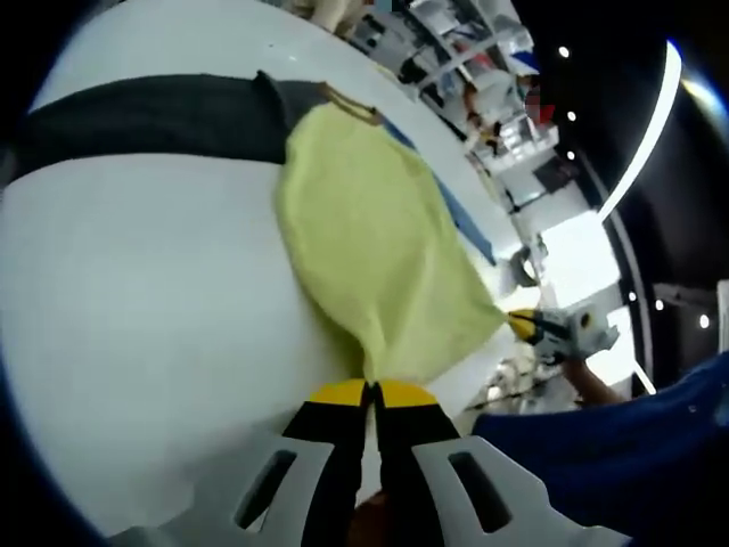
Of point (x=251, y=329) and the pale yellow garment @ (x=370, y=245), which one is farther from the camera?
The pale yellow garment @ (x=370, y=245)

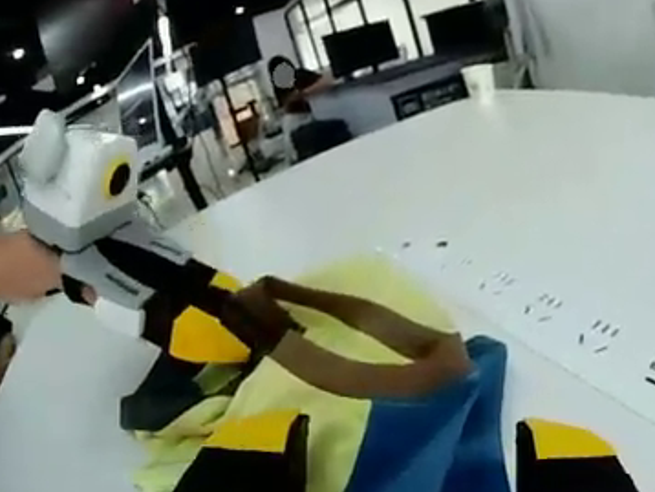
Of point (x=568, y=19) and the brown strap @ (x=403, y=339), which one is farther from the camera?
Point (x=568, y=19)

